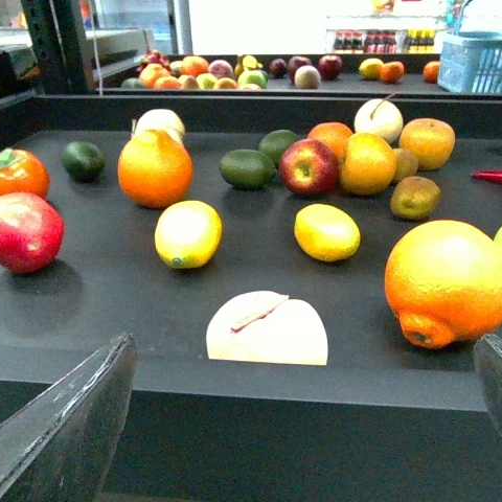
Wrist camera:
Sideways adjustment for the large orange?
0.12 meters right

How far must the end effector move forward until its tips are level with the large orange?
Around 0.16 meters

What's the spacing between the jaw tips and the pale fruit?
Around 0.20 meters

